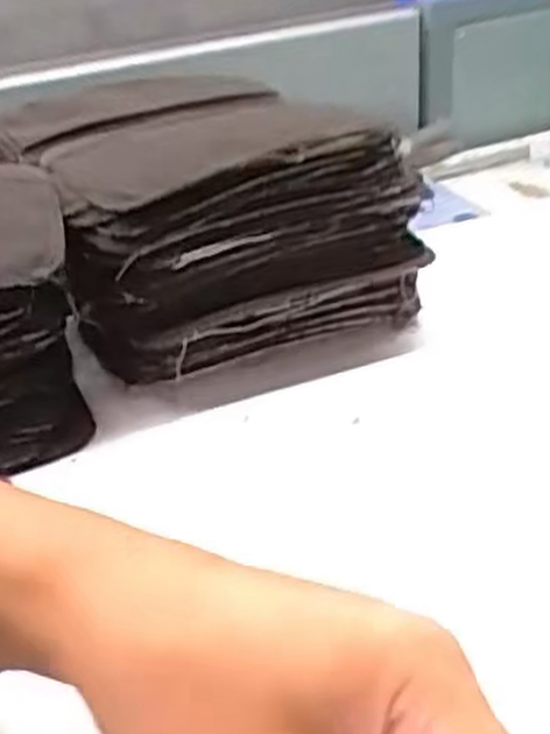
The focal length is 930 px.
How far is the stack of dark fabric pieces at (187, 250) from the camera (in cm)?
60.9
